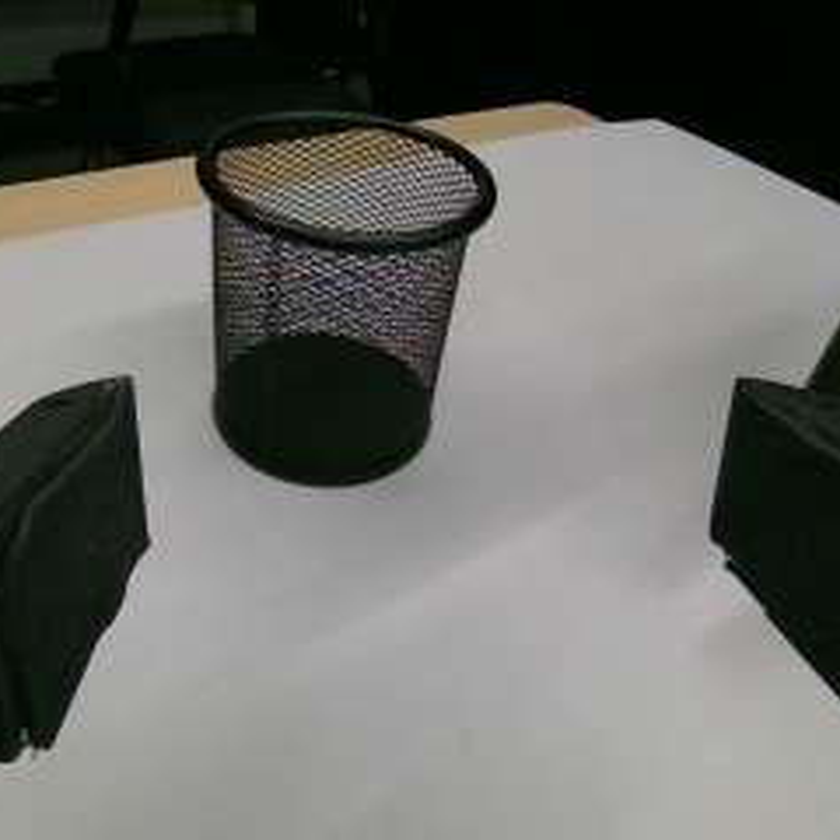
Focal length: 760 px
The estimated length of the cup near (x=351, y=197) is 127 mm.
The true width of the cup near (x=351, y=197) is 74 mm.
The distance from the camera to the cup near (x=351, y=197) comes out to 264 mm.
